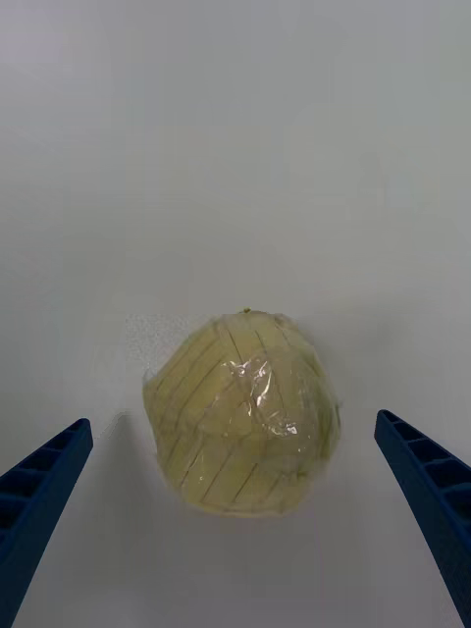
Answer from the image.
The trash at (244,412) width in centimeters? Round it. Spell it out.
six centimetres
